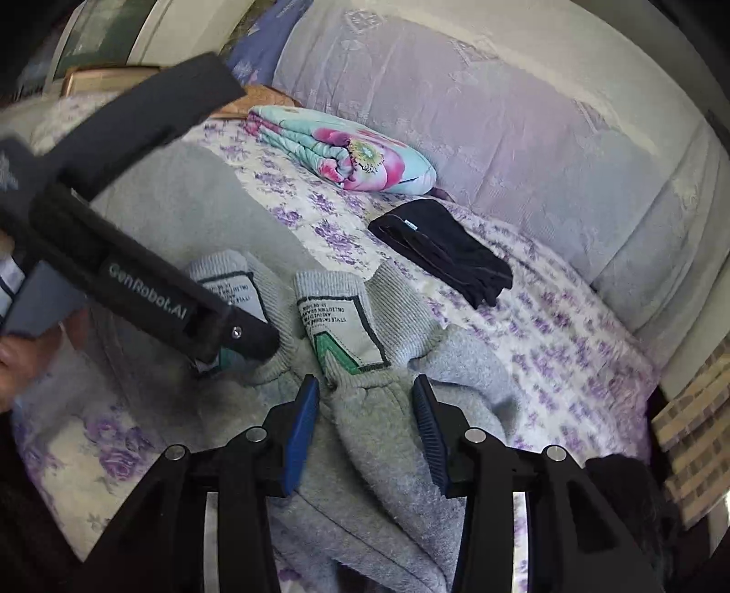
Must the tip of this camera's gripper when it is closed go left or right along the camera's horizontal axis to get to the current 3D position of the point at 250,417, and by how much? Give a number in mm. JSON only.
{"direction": "left", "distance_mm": 56}

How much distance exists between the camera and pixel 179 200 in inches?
7.91

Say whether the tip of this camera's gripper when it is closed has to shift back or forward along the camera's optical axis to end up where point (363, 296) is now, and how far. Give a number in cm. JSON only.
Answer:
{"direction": "forward", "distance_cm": 2.9}

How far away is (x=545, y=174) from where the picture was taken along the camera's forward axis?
2.088 feet

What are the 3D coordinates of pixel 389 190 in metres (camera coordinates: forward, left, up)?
(0.665, -0.056, 0.305)

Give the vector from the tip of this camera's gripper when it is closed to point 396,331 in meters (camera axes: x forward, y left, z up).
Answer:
(0.015, -0.014, 0.026)

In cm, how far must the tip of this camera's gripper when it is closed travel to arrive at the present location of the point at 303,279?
6.8

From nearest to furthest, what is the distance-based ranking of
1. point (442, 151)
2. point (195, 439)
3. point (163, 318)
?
point (163, 318) < point (195, 439) < point (442, 151)

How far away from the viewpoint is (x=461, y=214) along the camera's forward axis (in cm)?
74.3

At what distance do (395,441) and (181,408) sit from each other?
11.1 centimetres

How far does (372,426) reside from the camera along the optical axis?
10.2 centimetres

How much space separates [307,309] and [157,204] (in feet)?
0.604

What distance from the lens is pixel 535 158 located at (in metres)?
0.639

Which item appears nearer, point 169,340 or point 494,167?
point 169,340

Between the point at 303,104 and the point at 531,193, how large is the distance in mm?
936

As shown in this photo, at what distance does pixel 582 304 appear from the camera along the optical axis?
61.8cm

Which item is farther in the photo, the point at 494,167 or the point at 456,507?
the point at 494,167

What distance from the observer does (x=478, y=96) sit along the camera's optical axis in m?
0.645

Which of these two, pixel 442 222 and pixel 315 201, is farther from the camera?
pixel 442 222

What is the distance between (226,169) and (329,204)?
0.220 meters

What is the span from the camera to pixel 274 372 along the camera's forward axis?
13.0 centimetres

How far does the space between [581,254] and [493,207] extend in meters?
0.311

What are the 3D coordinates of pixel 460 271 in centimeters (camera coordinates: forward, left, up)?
(46.6, -16.1, 7.0)

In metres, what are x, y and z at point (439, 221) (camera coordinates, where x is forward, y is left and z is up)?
(0.530, -0.144, 0.179)

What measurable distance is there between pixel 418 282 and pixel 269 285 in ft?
0.971

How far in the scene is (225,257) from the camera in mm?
137

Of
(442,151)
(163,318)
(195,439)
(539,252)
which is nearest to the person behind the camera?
(163,318)
